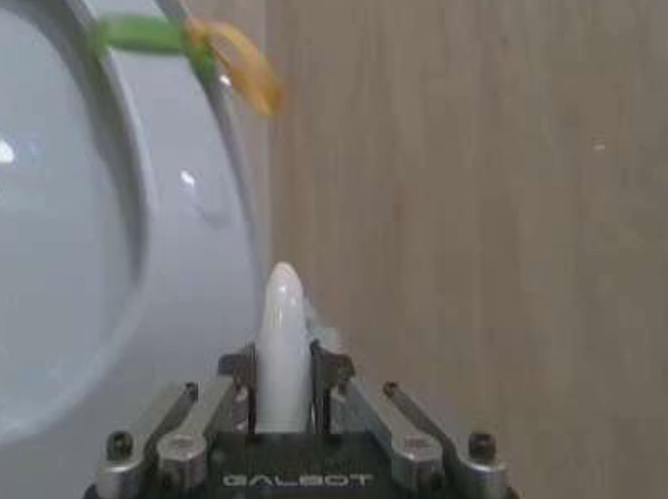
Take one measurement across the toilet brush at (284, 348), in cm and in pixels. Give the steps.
Actual size: about 2.0 cm
Opposite edges: (255, 348), (310, 348)
Size in the image = 310 - 255 = 55 px
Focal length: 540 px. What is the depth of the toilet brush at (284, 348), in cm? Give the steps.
Depth = focal length * actual size / size in the image = 540 * 2.0 / 55 = 19.6 cm
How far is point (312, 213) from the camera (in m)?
0.841
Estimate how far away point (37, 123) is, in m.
0.431
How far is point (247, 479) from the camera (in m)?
0.121
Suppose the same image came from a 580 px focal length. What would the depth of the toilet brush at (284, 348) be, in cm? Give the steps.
Depth = focal length * actual size / size in the image = 580 * 2.0 / 55 = 21.1 cm
